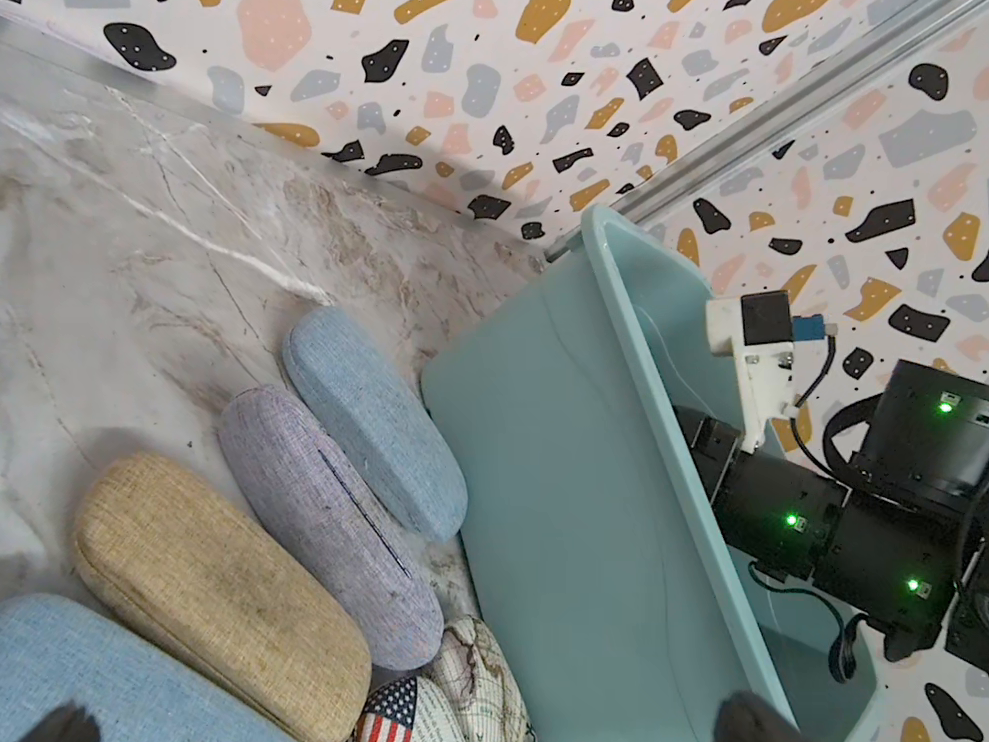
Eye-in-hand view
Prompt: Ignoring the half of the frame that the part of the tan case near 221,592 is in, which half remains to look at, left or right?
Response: right

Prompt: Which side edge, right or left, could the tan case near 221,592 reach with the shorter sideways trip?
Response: left

